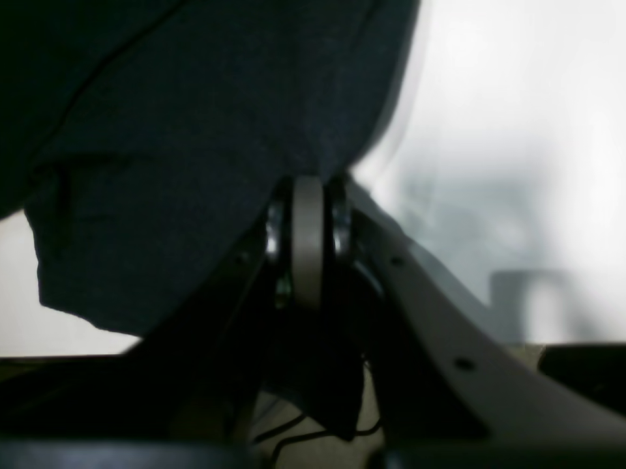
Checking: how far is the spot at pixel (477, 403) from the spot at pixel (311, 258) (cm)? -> Estimated: 5 centimetres.
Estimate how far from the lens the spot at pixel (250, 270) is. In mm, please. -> It's 83 millimetres away.
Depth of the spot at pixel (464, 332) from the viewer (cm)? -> About 6 centimetres from the camera.
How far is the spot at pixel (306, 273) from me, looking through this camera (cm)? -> I'd say 10 centimetres.
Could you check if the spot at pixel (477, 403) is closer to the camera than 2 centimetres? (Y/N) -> N
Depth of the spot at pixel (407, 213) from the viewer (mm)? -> 150 millimetres.
